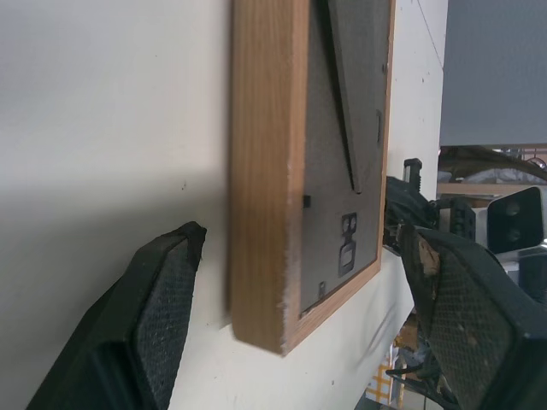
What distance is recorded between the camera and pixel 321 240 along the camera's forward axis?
118mm

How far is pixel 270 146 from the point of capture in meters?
0.093

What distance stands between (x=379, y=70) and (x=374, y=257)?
0.099m

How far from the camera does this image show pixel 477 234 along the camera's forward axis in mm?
237

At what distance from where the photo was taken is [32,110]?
64 mm

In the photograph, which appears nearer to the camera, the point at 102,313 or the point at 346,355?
the point at 102,313

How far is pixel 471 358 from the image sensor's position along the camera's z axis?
0.222ft

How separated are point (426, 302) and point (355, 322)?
0.168 metres

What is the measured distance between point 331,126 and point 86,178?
7.5 centimetres

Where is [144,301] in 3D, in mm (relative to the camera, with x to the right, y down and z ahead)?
(-25, 18, 64)

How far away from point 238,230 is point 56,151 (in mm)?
52

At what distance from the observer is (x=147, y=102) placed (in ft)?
0.272

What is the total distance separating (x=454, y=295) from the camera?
73 mm

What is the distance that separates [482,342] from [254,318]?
2.40 inches

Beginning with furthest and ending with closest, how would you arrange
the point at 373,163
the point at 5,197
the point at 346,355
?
the point at 346,355 > the point at 373,163 > the point at 5,197

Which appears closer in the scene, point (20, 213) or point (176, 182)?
point (20, 213)

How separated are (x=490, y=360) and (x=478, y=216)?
0.207 meters

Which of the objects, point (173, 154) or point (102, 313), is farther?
point (173, 154)

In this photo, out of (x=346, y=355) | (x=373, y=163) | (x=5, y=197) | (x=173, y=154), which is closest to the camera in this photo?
(x=5, y=197)

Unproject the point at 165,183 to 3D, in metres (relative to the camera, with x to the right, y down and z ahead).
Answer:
(-0.029, -0.006, 0.089)

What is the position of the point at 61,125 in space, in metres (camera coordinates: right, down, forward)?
(-0.043, -0.017, 0.068)

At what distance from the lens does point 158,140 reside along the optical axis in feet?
0.283

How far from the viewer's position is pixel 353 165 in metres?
0.134
